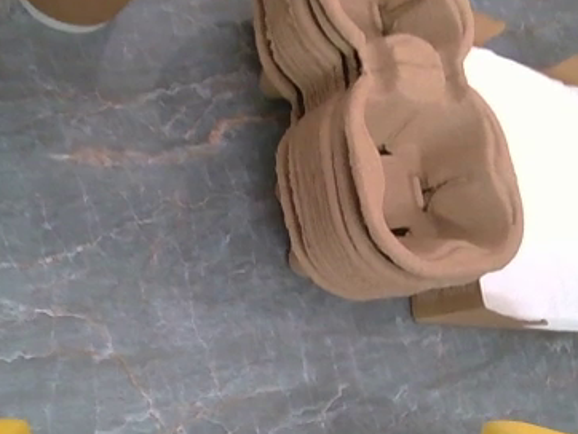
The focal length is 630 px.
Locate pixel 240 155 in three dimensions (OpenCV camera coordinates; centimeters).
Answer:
(-2.9, -3.7, 37.4)

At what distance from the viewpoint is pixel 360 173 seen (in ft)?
0.913

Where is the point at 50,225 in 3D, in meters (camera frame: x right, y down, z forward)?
(-0.118, 0.004, 0.303)

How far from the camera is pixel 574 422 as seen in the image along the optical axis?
472 mm

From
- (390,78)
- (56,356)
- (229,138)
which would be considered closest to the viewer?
(56,356)

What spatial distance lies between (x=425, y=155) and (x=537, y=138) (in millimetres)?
174

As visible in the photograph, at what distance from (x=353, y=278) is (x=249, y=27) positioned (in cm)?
18.9

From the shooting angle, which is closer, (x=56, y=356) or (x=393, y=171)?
(x=56, y=356)

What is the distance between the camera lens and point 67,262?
11.93 inches

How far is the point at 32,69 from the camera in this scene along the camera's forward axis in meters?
0.318

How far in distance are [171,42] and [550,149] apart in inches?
11.76

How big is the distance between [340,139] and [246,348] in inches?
5.07

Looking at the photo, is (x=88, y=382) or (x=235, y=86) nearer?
(x=88, y=382)

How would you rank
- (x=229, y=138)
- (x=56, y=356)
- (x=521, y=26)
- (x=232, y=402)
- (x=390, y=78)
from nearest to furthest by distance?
(x=56, y=356)
(x=390, y=78)
(x=232, y=402)
(x=229, y=138)
(x=521, y=26)

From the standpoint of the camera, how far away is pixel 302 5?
1.029 feet

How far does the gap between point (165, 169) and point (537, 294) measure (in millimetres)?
262

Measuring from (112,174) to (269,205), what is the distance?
96mm

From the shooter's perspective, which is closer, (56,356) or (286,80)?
(56,356)

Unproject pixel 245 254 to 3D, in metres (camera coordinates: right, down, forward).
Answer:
(-0.025, 0.021, 0.358)

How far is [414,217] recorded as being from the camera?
344mm

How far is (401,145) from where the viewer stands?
0.350 metres

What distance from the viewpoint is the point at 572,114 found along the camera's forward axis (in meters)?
0.521

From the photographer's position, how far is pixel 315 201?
0.999 feet
